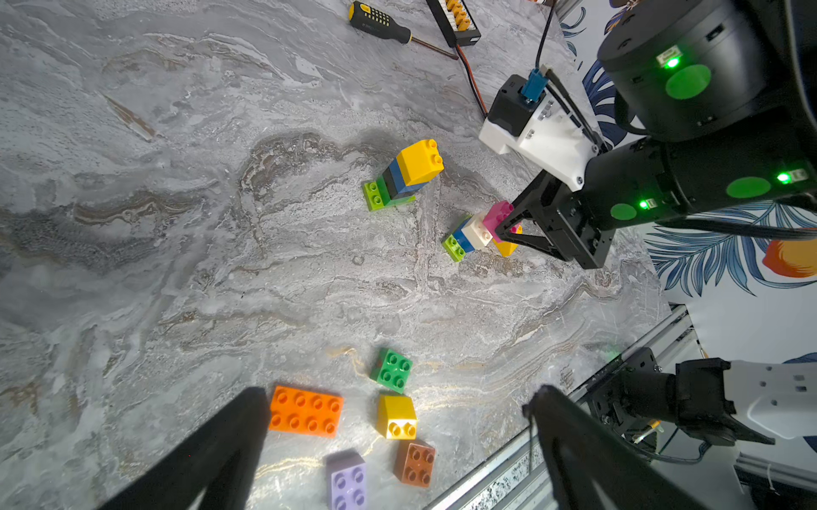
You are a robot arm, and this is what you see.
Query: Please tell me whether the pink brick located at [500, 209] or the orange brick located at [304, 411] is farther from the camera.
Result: My answer is the pink brick.
